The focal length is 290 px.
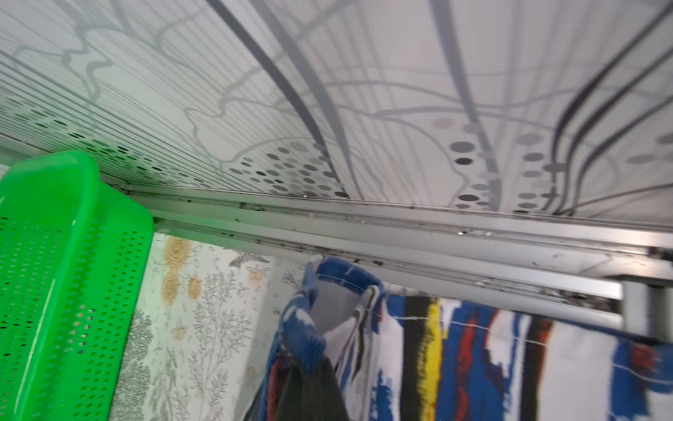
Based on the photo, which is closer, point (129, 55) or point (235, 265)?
point (129, 55)

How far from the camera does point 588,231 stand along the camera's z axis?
22.7cm

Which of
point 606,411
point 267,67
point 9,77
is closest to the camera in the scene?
point 267,67

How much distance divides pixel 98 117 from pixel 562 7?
0.300m

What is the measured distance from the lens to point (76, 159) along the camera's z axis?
0.270 m

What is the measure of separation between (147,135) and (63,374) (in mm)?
220

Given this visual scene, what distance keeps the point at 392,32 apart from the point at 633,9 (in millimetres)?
60

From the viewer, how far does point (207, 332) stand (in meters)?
0.274

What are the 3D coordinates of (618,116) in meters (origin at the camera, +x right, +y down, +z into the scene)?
(0.107, -0.033, 0.119)

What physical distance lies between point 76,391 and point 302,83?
34.3cm

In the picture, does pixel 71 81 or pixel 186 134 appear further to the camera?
pixel 186 134

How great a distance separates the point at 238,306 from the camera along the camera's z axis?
0.879 ft

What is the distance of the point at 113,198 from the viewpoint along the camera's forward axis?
0.935 ft

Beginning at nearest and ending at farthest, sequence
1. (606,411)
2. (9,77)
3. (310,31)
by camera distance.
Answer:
(310,31)
(606,411)
(9,77)

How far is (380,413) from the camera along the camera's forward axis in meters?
0.199

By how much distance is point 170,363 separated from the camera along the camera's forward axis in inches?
11.10

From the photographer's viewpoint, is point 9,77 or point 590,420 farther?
point 9,77

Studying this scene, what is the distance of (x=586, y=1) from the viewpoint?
80 mm

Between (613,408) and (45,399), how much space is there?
406 mm

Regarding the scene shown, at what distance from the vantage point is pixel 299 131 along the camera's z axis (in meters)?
0.184

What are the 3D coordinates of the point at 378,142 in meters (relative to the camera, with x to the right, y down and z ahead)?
(0.025, -0.038, 0.177)

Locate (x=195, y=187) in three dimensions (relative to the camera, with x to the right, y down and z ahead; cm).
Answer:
(-21.1, -3.1, 40.7)

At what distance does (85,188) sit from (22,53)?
4.96 inches
